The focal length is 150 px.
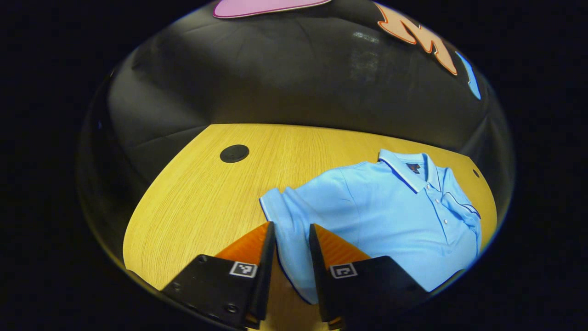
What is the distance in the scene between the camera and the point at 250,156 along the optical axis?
0.218 m

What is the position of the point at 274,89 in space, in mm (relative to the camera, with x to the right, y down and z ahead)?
(-41, -182, 257)

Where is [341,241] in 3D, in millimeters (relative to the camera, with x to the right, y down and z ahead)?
(37, 66, 101)

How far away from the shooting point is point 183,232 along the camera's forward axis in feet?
0.361

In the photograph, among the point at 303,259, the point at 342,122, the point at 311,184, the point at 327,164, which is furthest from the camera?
the point at 342,122

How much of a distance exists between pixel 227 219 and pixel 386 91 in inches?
15.10

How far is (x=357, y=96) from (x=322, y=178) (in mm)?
220

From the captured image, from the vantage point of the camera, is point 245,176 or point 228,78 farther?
point 228,78

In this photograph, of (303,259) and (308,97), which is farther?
(308,97)

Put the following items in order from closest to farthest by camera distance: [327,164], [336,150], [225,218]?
[225,218] < [327,164] < [336,150]

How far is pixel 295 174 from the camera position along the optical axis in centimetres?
19.0

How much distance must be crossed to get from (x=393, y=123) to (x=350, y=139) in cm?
14.9

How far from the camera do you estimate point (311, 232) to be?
0.123 m

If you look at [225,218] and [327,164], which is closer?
[225,218]

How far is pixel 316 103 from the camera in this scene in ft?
0.905

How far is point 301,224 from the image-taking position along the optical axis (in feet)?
0.443

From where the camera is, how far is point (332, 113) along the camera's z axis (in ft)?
0.946

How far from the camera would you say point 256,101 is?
10.82 inches

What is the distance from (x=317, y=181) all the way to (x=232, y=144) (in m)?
0.168

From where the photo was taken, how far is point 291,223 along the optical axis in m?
0.133

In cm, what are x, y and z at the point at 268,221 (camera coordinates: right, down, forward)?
(-2.6, 5.9, 13.6)

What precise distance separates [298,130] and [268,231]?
0.228 m

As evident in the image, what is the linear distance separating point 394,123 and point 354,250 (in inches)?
13.66
